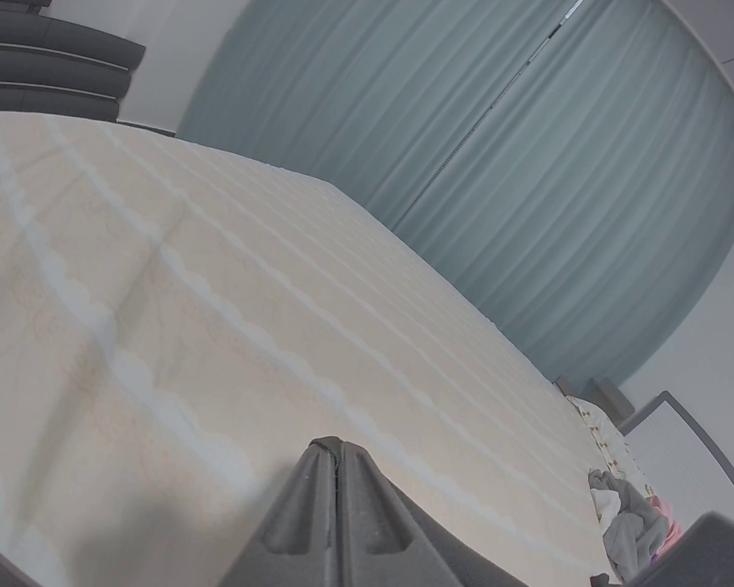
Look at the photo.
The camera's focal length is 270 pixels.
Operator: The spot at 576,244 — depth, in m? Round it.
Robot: 1.22 meters
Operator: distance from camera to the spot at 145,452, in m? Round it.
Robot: 0.07 meters
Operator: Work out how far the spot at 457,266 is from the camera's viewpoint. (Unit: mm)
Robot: 1366 millimeters
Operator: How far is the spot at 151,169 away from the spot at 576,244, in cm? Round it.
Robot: 165 centimeters
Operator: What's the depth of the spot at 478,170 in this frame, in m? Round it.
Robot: 1.23 meters
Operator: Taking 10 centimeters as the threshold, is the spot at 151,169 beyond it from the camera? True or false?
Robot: True
